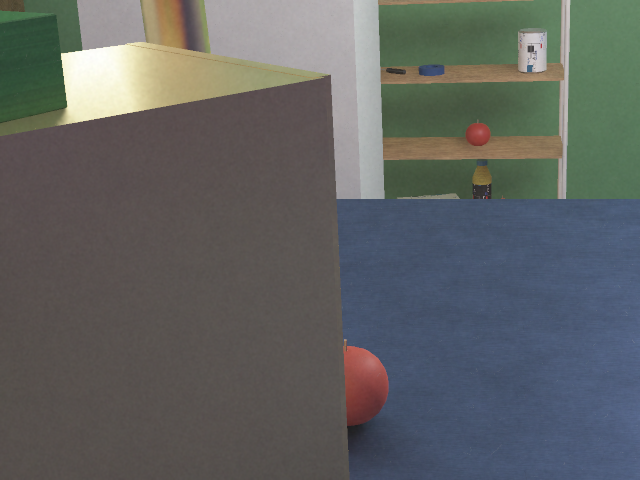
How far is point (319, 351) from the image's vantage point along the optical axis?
804 mm

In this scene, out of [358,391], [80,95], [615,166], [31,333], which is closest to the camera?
[31,333]

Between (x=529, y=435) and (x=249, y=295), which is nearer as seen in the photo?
(x=249, y=295)

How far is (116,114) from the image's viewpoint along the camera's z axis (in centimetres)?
66.5

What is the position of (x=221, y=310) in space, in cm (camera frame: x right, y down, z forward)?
(-6.6, 4.8, 74.2)

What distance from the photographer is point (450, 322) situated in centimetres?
114.8

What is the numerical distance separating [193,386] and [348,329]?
41.8cm

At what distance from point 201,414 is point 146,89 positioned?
22.4 centimetres

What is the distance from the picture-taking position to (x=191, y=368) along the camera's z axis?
738mm

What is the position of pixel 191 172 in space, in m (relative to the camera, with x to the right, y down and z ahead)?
(-0.082, -0.043, 0.704)

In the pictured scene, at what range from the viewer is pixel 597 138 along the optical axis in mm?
3280

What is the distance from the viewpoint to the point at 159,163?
0.688m

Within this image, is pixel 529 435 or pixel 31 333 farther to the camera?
pixel 529 435

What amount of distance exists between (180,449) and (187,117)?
22.6cm

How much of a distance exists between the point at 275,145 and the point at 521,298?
54.2cm

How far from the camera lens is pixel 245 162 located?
727mm

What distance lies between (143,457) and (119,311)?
4.17 inches

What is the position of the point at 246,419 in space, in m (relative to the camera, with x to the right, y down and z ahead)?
(-0.052, 0.127, 0.777)

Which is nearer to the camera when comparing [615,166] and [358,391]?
[358,391]

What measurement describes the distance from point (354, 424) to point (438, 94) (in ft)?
8.141

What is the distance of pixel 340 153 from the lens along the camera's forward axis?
224.4 cm

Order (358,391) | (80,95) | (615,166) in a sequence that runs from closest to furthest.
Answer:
(80,95) → (358,391) → (615,166)

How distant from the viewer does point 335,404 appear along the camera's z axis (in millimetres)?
825
